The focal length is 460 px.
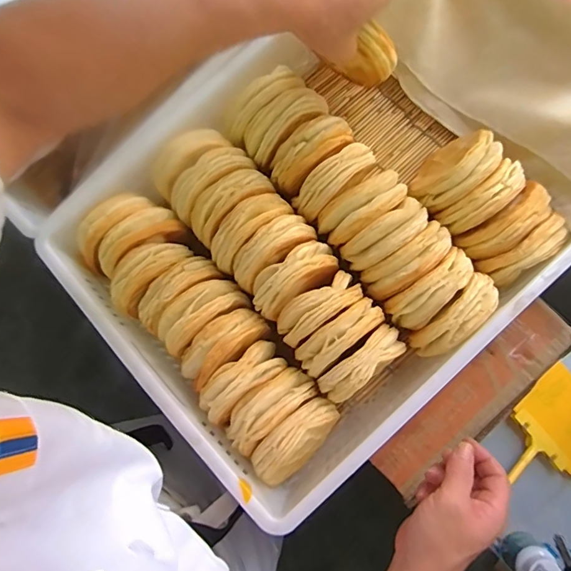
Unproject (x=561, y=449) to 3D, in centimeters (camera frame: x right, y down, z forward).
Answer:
(37.4, 22.1, 61.8)

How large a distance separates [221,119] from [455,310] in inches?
13.65

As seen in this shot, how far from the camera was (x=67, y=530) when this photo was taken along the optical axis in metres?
0.293

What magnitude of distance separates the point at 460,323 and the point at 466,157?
0.581 feet

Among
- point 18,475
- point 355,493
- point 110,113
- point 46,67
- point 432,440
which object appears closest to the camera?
point 18,475

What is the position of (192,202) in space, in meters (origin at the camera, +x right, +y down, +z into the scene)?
(-0.105, -0.094, 0.526)

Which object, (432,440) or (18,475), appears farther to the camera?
(432,440)

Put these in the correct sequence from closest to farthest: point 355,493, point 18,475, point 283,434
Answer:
point 18,475
point 283,434
point 355,493

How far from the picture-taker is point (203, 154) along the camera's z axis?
52.5 cm

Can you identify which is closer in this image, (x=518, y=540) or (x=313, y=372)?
(x=313, y=372)

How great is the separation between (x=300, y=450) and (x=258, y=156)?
1.112 ft

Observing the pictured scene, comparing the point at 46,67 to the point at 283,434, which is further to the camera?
the point at 283,434

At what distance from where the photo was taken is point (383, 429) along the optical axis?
1.516ft

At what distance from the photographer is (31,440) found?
25.2 centimetres

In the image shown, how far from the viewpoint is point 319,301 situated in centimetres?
48.2

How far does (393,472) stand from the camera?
58.1cm

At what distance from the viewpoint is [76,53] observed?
11.57 inches

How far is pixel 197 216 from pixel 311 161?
0.143 metres

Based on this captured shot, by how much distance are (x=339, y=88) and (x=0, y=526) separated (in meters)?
0.598

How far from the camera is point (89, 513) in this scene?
1.068ft

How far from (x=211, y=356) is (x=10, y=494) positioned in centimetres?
25.9

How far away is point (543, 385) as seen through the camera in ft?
2.108

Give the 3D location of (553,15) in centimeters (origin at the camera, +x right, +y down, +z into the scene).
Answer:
(29.3, -29.5, 49.8)
